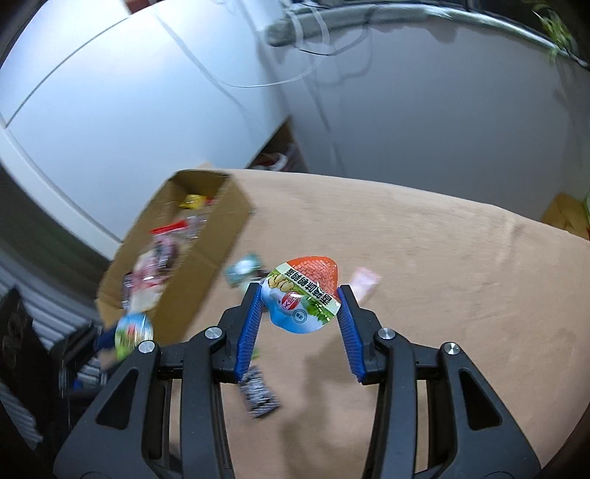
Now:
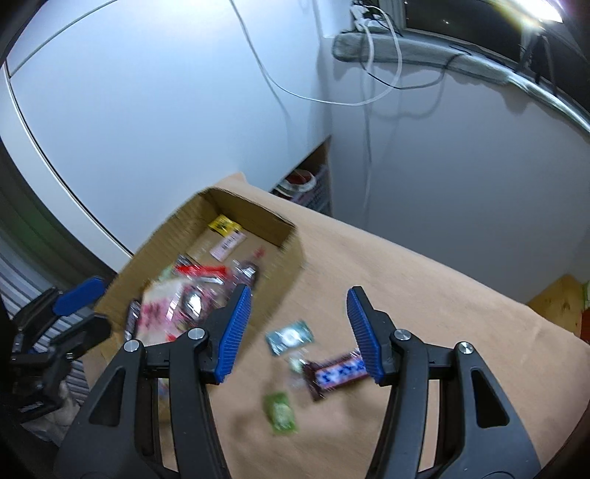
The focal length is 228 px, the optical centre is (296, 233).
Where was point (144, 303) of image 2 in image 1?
[134, 272]
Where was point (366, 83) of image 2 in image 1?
[304, 59]
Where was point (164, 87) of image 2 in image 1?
[127, 108]
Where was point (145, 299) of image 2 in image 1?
[134, 269]
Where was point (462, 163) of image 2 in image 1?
[413, 105]
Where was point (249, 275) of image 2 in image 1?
[203, 221]
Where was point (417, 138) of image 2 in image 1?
[364, 94]
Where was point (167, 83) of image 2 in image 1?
[129, 104]
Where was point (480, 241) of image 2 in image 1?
[459, 178]
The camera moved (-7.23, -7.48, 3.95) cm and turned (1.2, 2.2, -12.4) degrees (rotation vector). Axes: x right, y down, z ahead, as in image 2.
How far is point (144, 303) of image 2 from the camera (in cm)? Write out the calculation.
In image 1: (134, 272)
Lens distortion: too large to triangulate
Depth ~ 21.8 cm
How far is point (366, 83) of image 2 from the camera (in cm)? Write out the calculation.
In image 1: (304, 59)
Lens distortion: too large to triangulate
Depth ~ 46.6 cm
